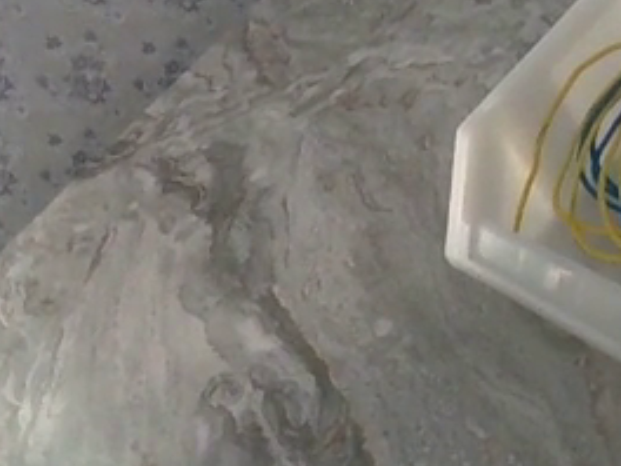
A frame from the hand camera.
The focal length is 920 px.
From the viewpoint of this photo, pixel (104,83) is 794 mm away.
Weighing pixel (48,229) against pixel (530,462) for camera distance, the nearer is pixel (530,462).
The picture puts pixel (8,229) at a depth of 806 mm.
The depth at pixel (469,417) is 426 mm.
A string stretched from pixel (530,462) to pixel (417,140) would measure 221 mm.
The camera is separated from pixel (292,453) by 463 mm.
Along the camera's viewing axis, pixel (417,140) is 557 mm out.
